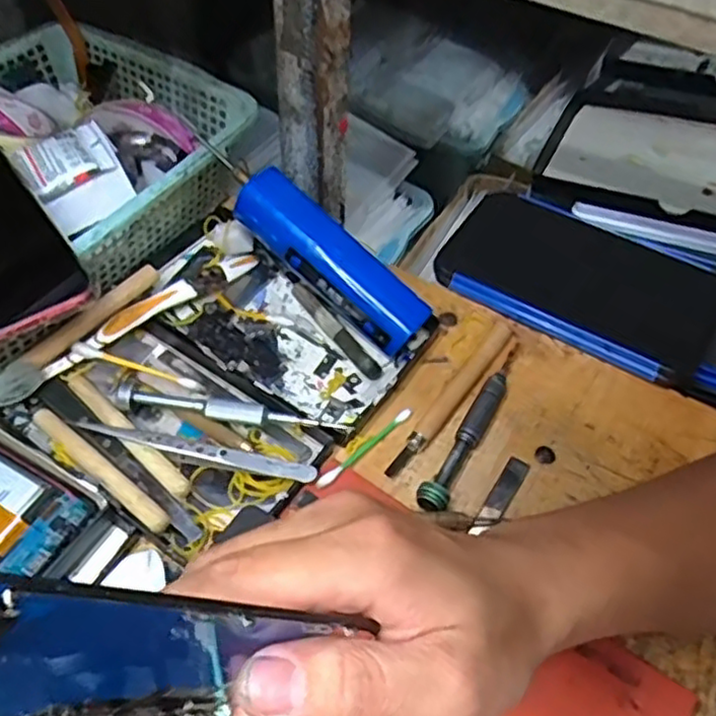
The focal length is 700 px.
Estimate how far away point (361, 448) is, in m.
0.378
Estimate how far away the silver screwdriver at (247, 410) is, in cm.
38.1
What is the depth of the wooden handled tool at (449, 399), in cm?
40.7
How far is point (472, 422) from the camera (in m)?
0.383
